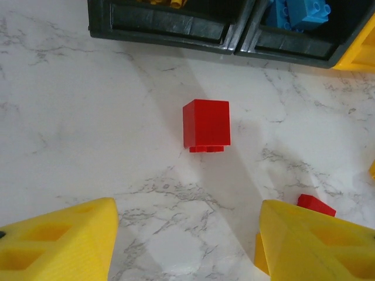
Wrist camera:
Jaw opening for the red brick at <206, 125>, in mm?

42 mm.

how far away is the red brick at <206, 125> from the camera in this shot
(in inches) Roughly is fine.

7 in.

